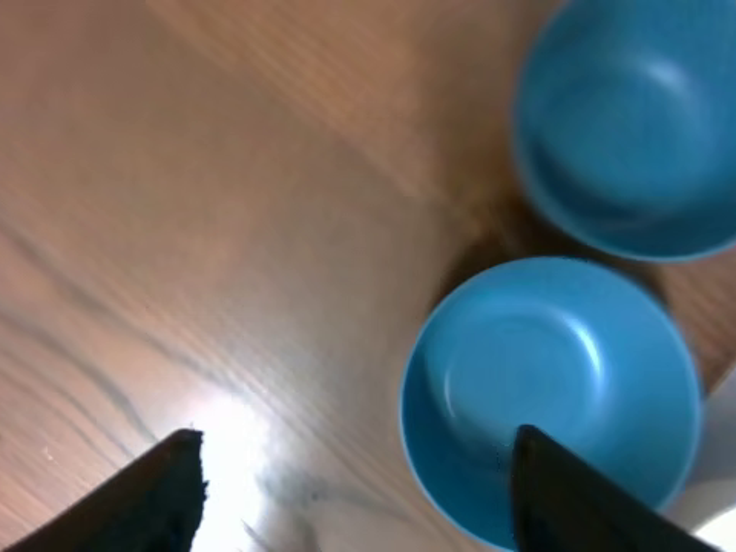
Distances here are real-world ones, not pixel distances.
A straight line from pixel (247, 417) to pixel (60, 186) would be 211 mm long.
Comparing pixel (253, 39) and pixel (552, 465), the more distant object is pixel (253, 39).
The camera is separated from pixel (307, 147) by 345 mm.
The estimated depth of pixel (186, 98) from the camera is 344 mm.
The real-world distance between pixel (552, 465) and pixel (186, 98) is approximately 346 mm.
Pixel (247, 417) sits 340 mm from the camera.
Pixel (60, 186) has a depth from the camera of 341 mm.
